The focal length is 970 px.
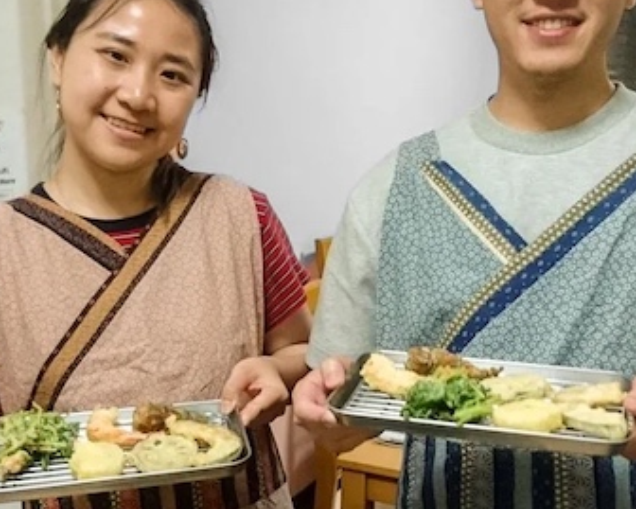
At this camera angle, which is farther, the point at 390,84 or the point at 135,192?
the point at 390,84

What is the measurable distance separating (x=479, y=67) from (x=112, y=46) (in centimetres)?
388

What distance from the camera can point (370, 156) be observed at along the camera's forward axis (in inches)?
141

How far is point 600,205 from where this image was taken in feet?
3.21

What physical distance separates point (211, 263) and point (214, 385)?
0.15 meters

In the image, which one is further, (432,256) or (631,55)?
(631,55)

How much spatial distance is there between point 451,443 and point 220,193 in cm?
44

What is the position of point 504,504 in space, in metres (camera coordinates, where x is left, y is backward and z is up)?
(-0.19, -1.00, -0.26)

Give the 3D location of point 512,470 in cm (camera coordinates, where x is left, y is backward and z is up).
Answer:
(-20, -100, -22)

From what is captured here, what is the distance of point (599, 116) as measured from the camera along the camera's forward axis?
3.37 ft

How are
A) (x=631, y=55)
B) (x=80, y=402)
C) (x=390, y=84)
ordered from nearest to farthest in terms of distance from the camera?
(x=80, y=402)
(x=390, y=84)
(x=631, y=55)

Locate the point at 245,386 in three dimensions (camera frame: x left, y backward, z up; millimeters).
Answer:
(86, -1140, -156)

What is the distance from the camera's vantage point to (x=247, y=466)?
1196mm

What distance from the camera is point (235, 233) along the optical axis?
122 centimetres

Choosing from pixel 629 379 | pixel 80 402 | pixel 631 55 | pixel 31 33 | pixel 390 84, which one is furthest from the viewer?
pixel 631 55

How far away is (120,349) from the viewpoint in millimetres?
1144

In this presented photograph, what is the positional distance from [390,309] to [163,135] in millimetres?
345

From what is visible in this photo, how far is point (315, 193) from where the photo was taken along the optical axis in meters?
3.21

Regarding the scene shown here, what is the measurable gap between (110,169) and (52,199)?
9 cm

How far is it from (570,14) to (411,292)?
33 cm

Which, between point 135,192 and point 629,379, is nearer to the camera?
point 629,379

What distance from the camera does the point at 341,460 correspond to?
1950mm

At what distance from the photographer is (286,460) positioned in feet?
8.98
